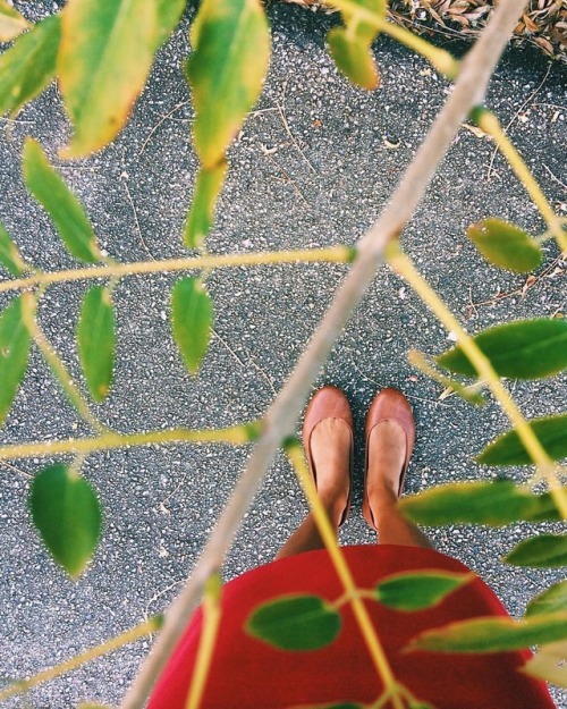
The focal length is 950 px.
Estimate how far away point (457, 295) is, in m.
1.327
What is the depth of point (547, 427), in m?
0.749
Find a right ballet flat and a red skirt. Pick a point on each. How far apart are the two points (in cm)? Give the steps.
Right ballet flat: at (404, 420), depth ≈ 136.5 cm
Red skirt: at (346, 653), depth ≈ 108.4 cm
Difference in the image plane ≈ 26.6 cm
Depth difference = 136.5 - 108.4 = 28.1 cm
Straight-line distance = √(difference in the image plane² + depth difference²) = √(26.6² + 28.1²) = 38.7 cm
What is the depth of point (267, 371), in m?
1.366
